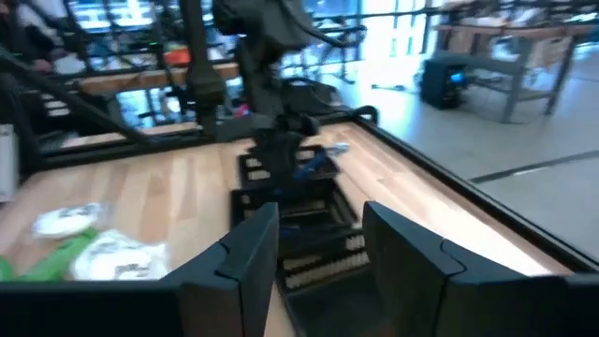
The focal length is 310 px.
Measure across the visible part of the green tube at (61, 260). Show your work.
True size: about 2.9 cm
Endpoints: (54, 251), (68, 269)
Size in the image = sqrt((68 - 54)^2 + (269 - 251)^2) = 23 px
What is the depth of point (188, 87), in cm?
65.2
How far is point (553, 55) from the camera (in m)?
3.059
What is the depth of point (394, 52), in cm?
472.6
